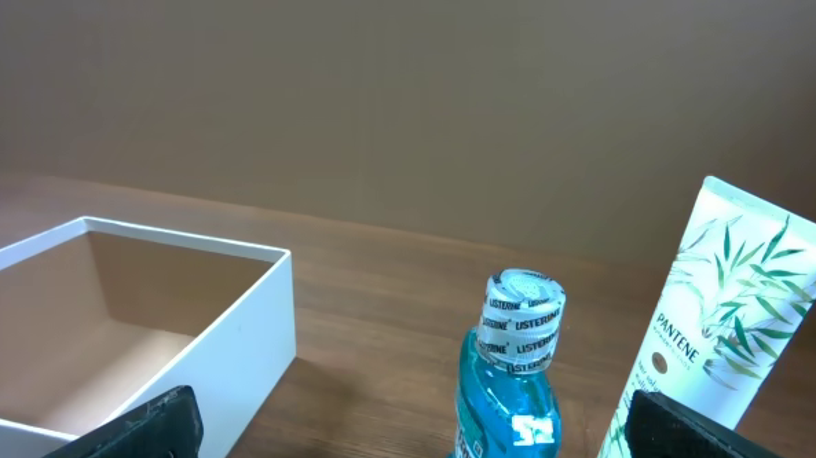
The box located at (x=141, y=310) — how far ahead of the fingertips along the approach axis?
(A) 51.1 cm (B) 25.6 cm
Answer: (B) 25.6 cm
How far ahead of the fingertips, in the direction they point, is the white Pantene tube?
(A) 27.7 cm (B) 15.7 cm (C) 8.9 cm (D) 49.0 cm
Answer: (C) 8.9 cm
Which way is the white Pantene tube from the fingertips, left or right, and how far?
(A) 13.3 cm right (B) 13.3 cm left
Answer: (A) 13.3 cm right
